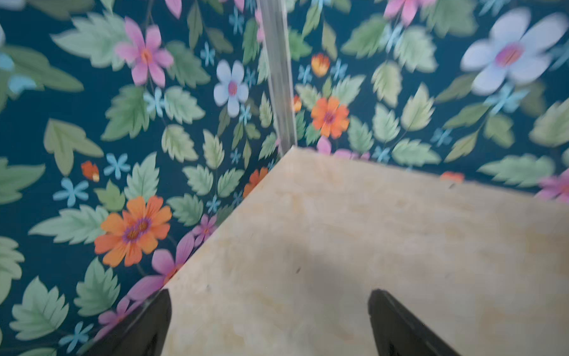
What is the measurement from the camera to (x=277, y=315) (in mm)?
274

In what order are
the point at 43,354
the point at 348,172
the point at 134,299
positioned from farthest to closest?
the point at 348,172 → the point at 134,299 → the point at 43,354

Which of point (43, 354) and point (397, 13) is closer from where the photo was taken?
point (43, 354)

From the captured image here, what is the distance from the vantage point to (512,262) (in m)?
0.291

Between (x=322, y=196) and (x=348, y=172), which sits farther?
(x=348, y=172)

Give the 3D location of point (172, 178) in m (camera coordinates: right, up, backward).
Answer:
(-0.190, -0.001, -0.347)

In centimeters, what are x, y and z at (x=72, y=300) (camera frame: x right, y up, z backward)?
(-27.4, -14.9, -25.5)

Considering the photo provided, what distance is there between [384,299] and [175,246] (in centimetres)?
37.6

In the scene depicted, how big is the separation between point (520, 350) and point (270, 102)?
0.519 m

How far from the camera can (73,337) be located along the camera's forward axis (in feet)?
0.855

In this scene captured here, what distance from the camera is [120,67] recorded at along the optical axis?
0.258 m

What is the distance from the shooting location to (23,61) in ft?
0.626

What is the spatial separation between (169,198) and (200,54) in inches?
9.10

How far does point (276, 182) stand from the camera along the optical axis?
489 millimetres

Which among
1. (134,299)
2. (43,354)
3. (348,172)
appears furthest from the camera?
(348,172)

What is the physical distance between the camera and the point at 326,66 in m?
0.439

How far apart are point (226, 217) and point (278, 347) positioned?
27.5cm

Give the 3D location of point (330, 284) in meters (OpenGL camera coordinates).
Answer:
(0.063, -0.140, -0.295)

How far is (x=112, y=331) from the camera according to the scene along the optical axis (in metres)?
0.072

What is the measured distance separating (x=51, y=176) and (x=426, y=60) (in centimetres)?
53.1

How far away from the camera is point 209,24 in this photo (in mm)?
344

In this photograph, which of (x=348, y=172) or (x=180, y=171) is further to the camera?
(x=348, y=172)

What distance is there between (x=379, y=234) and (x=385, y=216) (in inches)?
1.60
